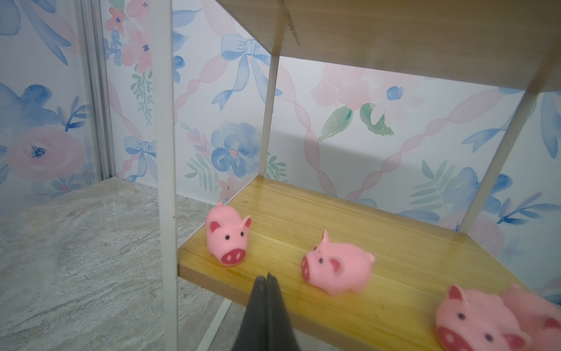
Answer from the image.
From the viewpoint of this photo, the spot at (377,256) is 18.1 centimetres away.
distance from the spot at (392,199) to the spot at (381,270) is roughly 36.3 centimetres
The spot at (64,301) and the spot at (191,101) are 42.2 centimetres apart.
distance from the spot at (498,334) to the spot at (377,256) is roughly 8.2 centimetres
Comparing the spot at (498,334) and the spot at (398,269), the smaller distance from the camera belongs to the spot at (498,334).
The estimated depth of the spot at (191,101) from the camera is 50.7 centimetres.
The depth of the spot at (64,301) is 25.8 centimetres.
